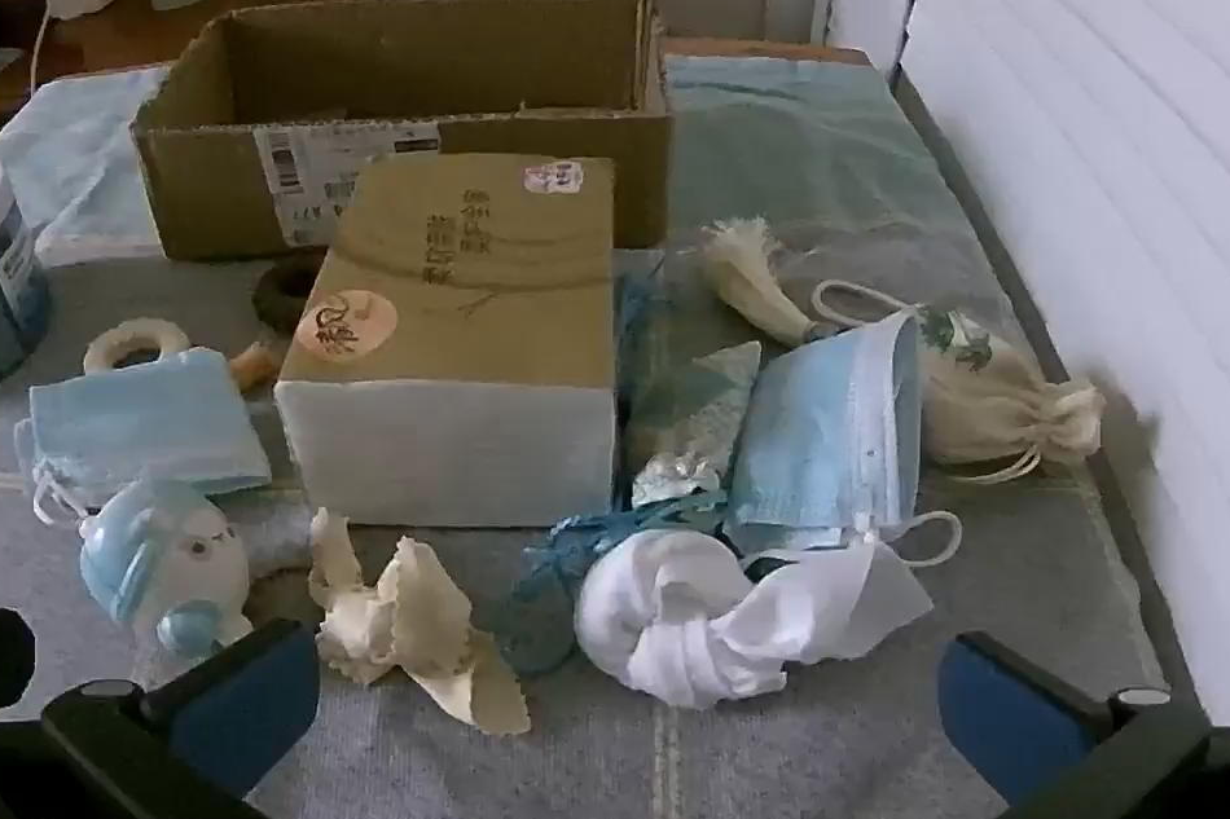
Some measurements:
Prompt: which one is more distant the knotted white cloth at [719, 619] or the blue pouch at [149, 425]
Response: blue pouch

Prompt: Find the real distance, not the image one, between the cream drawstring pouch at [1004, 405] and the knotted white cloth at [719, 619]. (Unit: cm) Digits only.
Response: 12.3

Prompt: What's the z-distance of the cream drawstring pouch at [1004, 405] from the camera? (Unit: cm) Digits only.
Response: 29.2

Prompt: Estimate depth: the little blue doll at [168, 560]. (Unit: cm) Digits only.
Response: 22.9

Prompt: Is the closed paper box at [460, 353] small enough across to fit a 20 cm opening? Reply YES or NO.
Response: YES.

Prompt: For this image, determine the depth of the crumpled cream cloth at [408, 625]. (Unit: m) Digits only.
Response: 0.230

